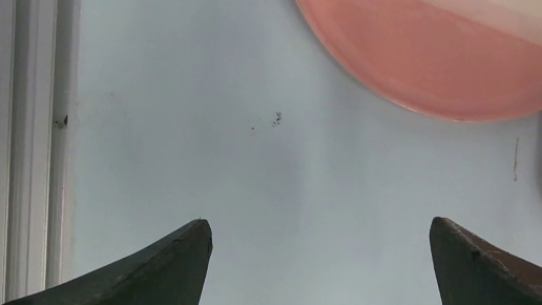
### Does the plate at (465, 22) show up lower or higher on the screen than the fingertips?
Higher.

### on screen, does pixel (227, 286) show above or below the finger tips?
Below.

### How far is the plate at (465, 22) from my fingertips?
About 150 mm.

